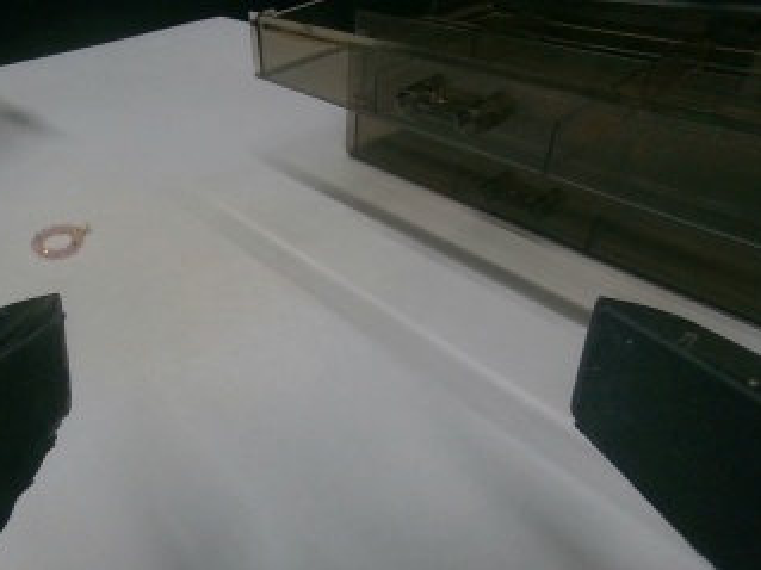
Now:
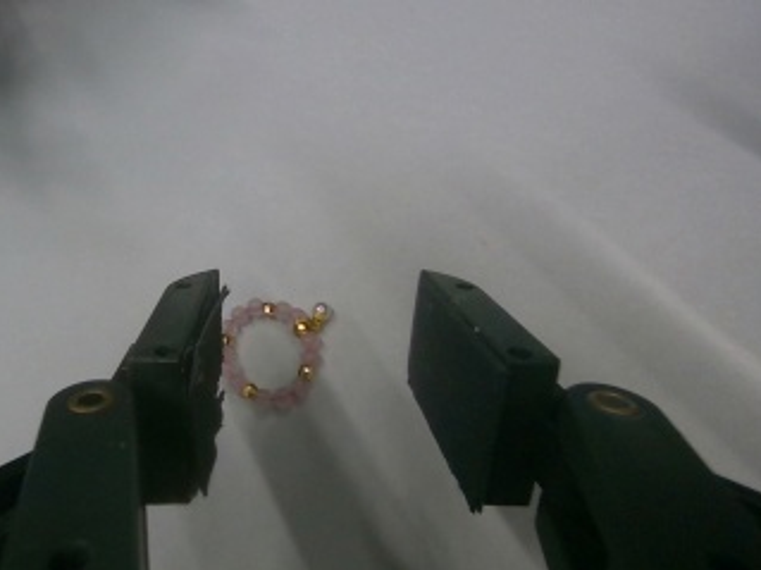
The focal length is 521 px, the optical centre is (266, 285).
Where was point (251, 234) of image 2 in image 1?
[53, 211]
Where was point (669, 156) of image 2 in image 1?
[245, 175]
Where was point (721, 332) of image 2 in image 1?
[244, 220]
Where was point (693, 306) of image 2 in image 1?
[237, 214]
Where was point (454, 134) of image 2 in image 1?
[158, 173]
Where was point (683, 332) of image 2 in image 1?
[230, 221]
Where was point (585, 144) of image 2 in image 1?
[213, 173]
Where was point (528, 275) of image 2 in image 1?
[176, 212]
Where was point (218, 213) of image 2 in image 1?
[37, 205]
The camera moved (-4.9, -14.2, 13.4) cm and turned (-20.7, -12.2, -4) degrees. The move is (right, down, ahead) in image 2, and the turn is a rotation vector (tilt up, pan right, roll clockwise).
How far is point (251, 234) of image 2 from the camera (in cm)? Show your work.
Match in image 1: (53, 211)
Lens distortion: small
With the camera's turn undone = (53, 211) rotated by (20.7, 12.2, 4) degrees = (169, -2)
Parallax in y = -2 - 234 = -236 px
Pixels from centre = -2 - 285 = -287 px
Depth = (focal length × move down - pixels from centre × move ahead) / parallax = (521 × (-14.2) - (-287) × 13.4) / (-236) = (-7398.2 - (-3845.8)) / (-236) = -3552.4 / (-236) = 15.1 cm
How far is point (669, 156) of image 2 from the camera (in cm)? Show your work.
Match in image 1: (245, 175)
Lens distortion: small
With the camera's turn undone = (245, 175) rotated by (20.7, 12.2, 4) degrees = (381, -50)
Parallax in x = 381 - 669 = -288 px
Pixels from centre = 381 - 266 = 115 px
Depth = (focal length × move right - pixels from centre × move ahead) / parallax = (521 × (-4.9) - 115 × 13.4) / (-288) = (-2552.9 - 1541) / (-288) = -4093.9 / (-288) = 14.2 cm
